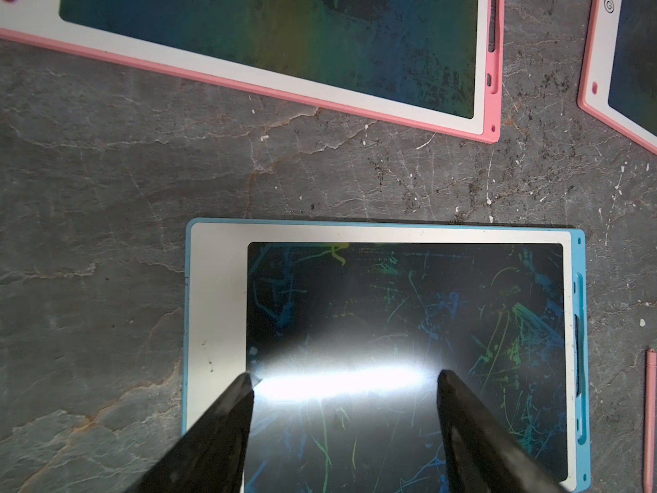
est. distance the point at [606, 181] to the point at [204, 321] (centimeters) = 32.6
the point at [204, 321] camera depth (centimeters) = 14.6
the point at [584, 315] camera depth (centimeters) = 20.7
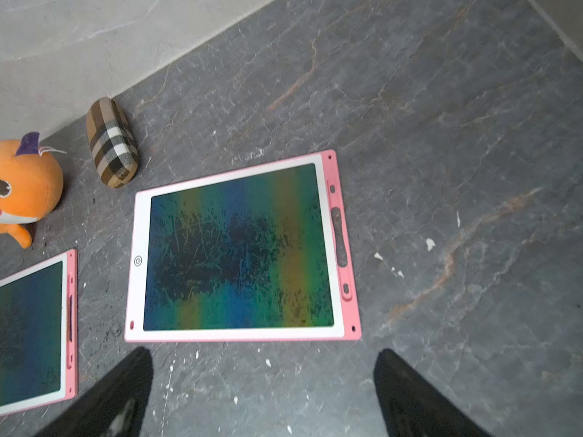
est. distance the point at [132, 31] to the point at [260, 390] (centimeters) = 49.2
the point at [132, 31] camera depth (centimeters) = 35.5
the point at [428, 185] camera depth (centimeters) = 26.2
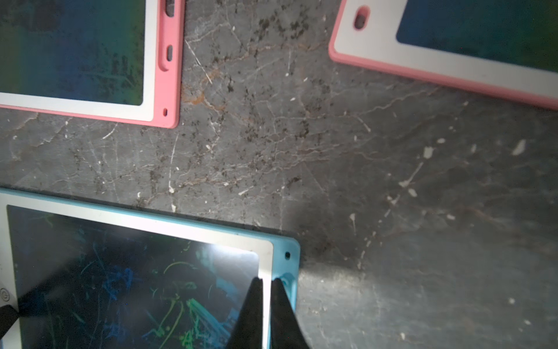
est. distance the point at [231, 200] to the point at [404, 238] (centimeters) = 10.2
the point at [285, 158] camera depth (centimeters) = 11.6
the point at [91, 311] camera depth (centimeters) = 16.0
